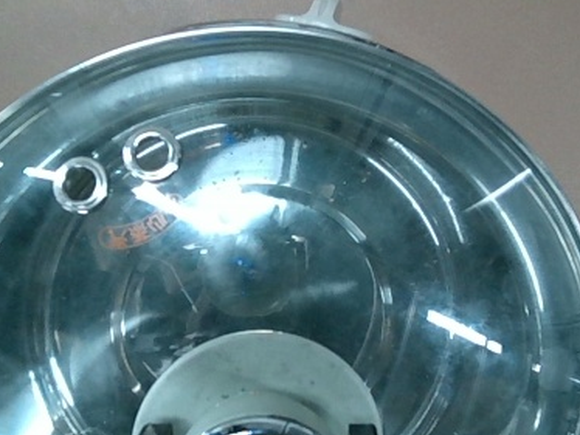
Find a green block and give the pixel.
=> not in this picture
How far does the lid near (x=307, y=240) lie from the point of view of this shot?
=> roughly 9 inches
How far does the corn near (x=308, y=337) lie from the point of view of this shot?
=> corn not found
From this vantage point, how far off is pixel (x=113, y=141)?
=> roughly 8 inches
